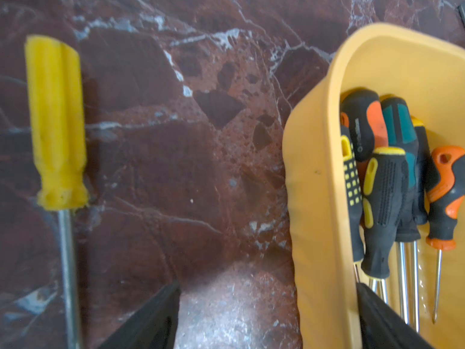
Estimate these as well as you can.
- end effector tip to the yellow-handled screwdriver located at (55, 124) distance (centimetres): 11.3
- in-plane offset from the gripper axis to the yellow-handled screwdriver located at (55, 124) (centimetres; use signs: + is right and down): (-8.7, -6.9)
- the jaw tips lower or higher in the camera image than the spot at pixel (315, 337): higher
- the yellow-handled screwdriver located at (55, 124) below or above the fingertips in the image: above
